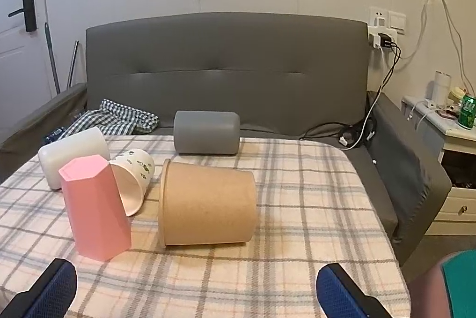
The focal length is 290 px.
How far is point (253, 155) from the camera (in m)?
0.471
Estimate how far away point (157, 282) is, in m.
0.257
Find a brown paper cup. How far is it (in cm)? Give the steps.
Location: (207, 205)
Opposite edges: (159, 202), (255, 202)
Size in pixels = 255 - 159 = 96 px
Actual size ≈ 8.7 cm
Depth = focal length * actual size / size in pixels = 290 * 8.7 / 96 = 26.3 cm
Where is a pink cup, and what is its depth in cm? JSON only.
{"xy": [100, 227], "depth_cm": 26.6}
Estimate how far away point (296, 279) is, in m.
0.249
